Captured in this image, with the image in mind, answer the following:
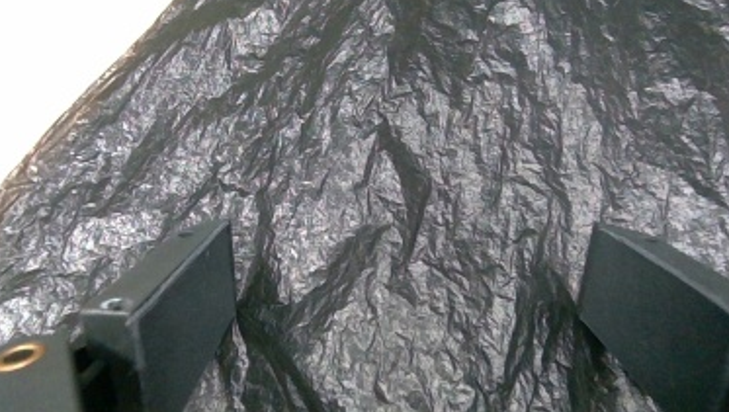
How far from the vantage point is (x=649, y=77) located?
5.15 inches

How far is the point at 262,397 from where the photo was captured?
0.09m

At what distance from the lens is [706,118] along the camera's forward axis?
13.0 cm

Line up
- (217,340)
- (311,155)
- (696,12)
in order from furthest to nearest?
(696,12) → (311,155) → (217,340)

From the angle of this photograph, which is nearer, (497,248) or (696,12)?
(497,248)

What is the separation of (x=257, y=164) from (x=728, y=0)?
0.18m

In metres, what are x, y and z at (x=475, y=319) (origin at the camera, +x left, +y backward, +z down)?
(-0.027, -0.104, 0.028)

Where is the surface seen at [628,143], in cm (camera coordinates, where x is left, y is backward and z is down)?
(-7.0, -11.2, -1.7)

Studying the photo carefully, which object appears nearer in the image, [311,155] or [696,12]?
[311,155]

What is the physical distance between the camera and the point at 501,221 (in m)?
0.12

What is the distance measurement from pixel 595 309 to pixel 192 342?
7.7cm

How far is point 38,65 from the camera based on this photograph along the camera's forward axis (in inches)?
5.50

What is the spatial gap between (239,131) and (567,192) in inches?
3.41

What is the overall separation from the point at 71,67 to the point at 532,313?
0.517 ft

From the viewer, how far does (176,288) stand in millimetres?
66

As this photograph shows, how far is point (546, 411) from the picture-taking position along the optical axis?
95 mm

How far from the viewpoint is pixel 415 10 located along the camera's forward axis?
153mm

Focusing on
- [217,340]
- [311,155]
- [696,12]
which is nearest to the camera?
[217,340]

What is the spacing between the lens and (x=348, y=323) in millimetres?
103

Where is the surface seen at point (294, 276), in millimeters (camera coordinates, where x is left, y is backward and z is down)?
(17, -103, 17)

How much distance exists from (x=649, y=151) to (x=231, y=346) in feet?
0.37

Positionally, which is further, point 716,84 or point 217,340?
point 716,84
